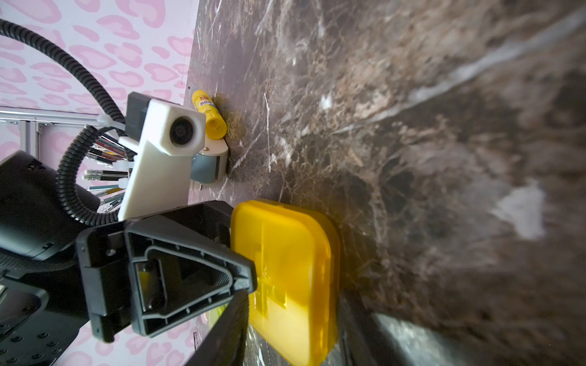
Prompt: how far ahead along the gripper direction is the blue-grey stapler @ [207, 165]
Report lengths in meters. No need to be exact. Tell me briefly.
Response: The gripper's remaining advance to be level with the blue-grey stapler @ [207, 165] is 0.15 m.

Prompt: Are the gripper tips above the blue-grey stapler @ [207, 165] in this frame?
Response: No.

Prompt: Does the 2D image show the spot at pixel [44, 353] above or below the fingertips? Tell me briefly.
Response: The spot at pixel [44, 353] appears below the fingertips in the 2D image.

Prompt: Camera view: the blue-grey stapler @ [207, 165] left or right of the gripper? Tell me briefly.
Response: For alignment with the blue-grey stapler @ [207, 165], the direction of travel is left.

